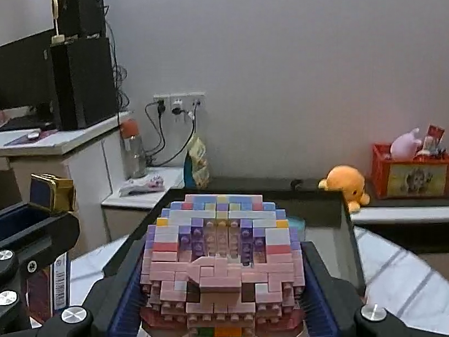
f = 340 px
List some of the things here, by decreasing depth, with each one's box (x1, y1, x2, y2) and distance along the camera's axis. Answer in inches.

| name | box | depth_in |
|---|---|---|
| black speaker | [45, 36, 118, 130] | 50.9 |
| pink plush toy | [390, 128, 422, 160] | 46.6 |
| orange plush toy | [318, 165, 370, 213] | 45.6 |
| black storage tray | [104, 189, 365, 295] | 19.8 |
| red box | [25, 253, 70, 324] | 5.6 |

